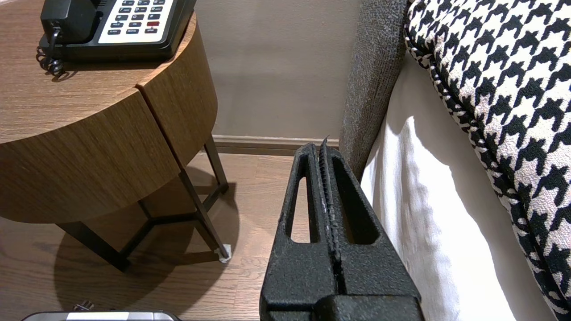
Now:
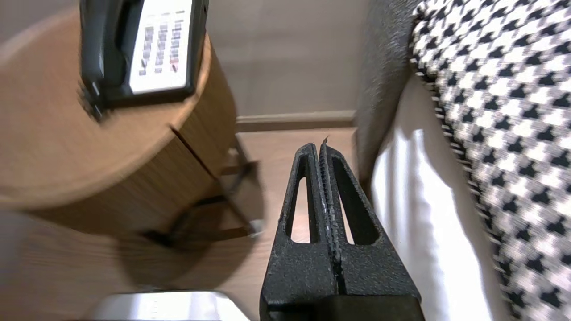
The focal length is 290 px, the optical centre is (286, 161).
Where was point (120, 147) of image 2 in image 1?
[74, 103]
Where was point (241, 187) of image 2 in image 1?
[214, 207]
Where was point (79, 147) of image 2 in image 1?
[24, 102]
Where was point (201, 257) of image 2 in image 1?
[160, 282]
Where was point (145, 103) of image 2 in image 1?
[114, 66]
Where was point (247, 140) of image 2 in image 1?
[225, 161]
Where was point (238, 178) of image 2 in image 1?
[212, 196]
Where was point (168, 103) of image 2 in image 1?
[141, 69]
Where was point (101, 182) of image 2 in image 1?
[40, 134]
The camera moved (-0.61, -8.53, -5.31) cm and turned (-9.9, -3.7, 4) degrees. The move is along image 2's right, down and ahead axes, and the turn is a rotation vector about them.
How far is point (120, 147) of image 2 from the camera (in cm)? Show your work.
In image 1: (74, 103)
Lens distortion: small
Without the rotation = (74, 103) rotated by (9.9, 3.7, -4) degrees = (88, 67)
Shift in y = 67 - 147 = -80 px
Pixels from centre = 67 - 161 = -94 px
Depth = (focal length * move down - pixels from centre * move ahead) / shift = (290 * (-8.53) - (-94) * (-5.31)) / (-80) = (-2473.7 - 499.14) / (-80) = -2972.84 / (-80) = 37.2 cm
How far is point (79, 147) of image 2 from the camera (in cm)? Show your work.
In image 1: (24, 102)
Lens distortion: small
Without the rotation = (24, 102) rotated by (9.9, 3.7, -4) degrees = (41, 70)
Shift in y = 70 - 147 = -77 px
Pixels from centre = 70 - 161 = -91 px
Depth = (focal length * move down - pixels from centre * move ahead) / shift = (290 * (-8.53) - (-91) * (-5.31)) / (-77) = (-2473.7 - 483.21) / (-77) = -2956.91 / (-77) = 38.4 cm
